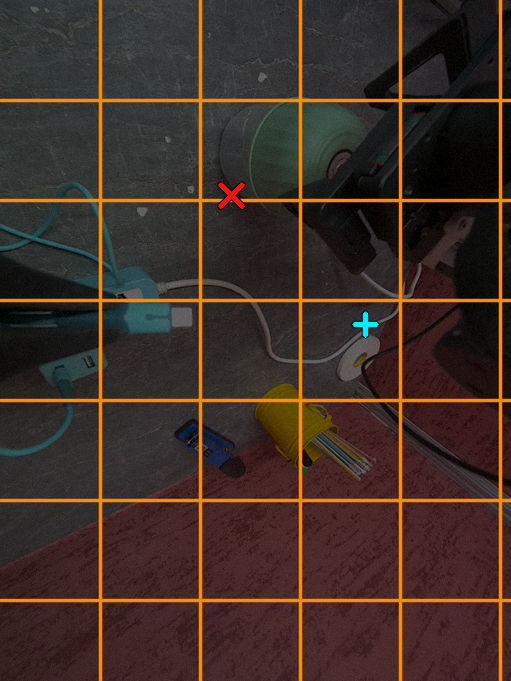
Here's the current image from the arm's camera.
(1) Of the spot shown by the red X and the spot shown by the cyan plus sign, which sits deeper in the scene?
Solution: spot shown by the cyan plus sign
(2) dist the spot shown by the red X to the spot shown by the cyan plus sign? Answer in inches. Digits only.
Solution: 16.4
